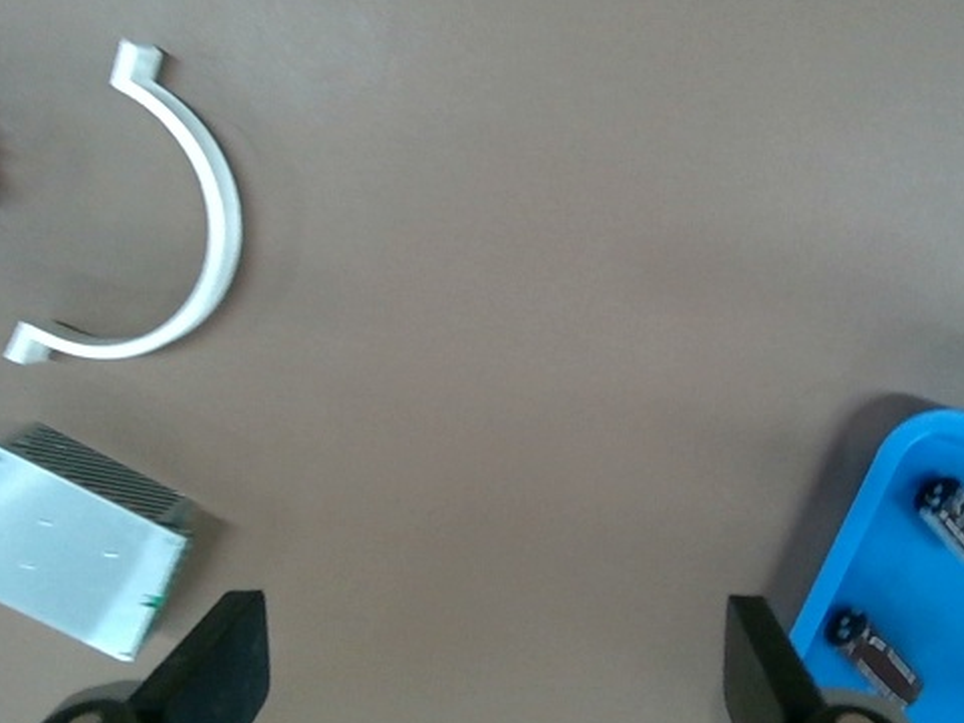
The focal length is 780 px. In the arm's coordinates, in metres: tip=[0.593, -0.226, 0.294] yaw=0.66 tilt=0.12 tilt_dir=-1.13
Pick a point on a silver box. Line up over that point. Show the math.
Silver box: at (59, 533)
Where the gripper would land: (540, 342)
Error right in the picture ~ -0.288 m
Error up in the picture ~ -0.103 m
Picture right, in the arm's axes = (cos(yaw), sin(yaw)) = (cos(0.66), sin(0.66)) = (0.790, 0.613)
Picture up, in the arm's axes = (-sin(yaw), cos(yaw)) = (-0.613, 0.790)
Move = error right * picture right + error up * picture up = -0.288 * (0.790, 0.613) + (-0.103) * (-0.613, 0.790) = (-0.164, -0.258) m
Goal = tip + move = (0.593, -0.226) + (-0.164, -0.258) = (0.429, -0.484) m
Length of the move = sqrt((-0.164)**2 + (-0.258)**2) = 0.306 m
Already lined up (within 0.02 m)? 0.306 >= 0.02, so no
